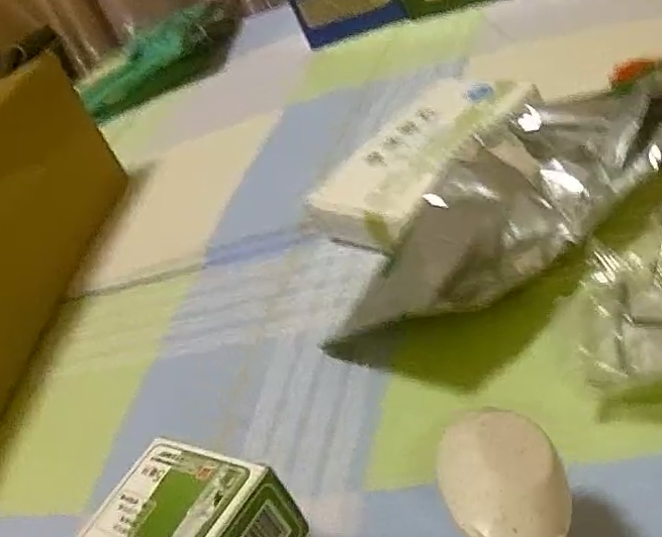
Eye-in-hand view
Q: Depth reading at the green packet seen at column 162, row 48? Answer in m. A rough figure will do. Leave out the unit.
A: 0.72
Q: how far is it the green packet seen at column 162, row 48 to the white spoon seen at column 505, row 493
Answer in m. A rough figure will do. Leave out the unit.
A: 0.66
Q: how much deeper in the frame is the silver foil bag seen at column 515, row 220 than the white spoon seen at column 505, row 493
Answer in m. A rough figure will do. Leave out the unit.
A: 0.15
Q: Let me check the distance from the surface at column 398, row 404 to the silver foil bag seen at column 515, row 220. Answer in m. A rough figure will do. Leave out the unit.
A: 0.09
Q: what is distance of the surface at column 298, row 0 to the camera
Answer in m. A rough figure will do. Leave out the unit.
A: 0.62
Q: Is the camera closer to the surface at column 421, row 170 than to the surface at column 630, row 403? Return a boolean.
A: false
